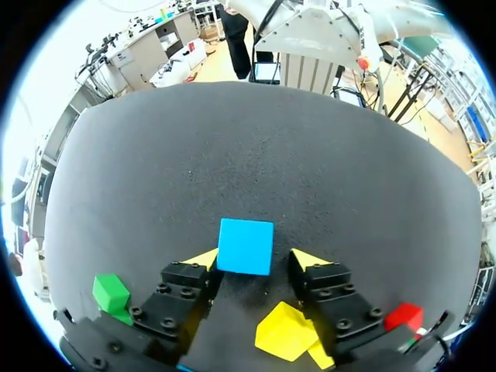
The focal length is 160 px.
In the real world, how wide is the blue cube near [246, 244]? Roughly 3.2 cm
